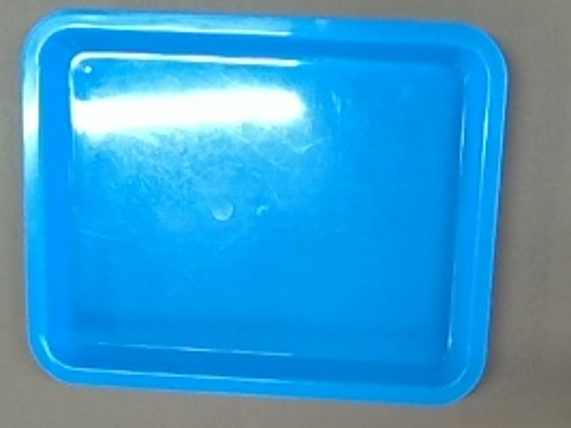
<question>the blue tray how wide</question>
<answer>About 33.6 cm</answer>
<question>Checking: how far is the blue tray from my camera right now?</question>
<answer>About 60.5 cm</answer>
